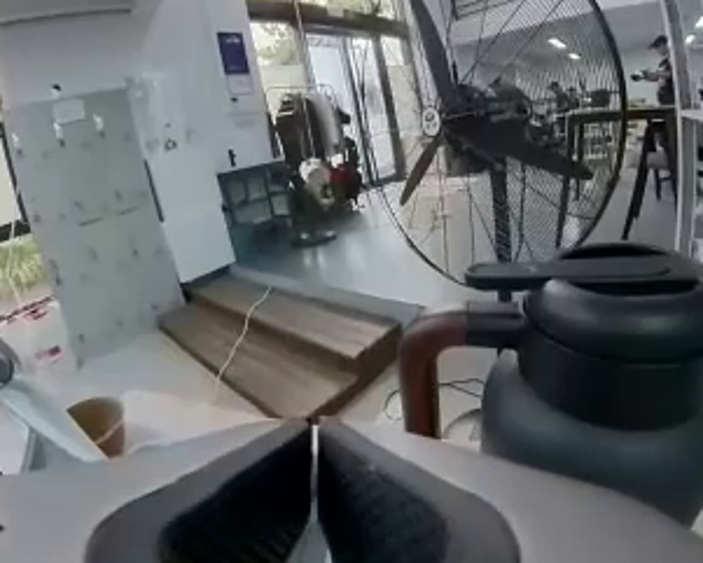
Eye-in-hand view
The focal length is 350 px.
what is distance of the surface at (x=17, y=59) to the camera about 171 cm
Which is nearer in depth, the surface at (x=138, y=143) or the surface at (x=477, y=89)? the surface at (x=477, y=89)
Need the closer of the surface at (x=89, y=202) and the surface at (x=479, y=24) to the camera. the surface at (x=479, y=24)
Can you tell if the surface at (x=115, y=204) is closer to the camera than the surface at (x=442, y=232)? nope
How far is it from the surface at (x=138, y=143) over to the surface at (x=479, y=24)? about 253 cm
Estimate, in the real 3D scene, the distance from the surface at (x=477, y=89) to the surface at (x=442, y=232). about 37 cm
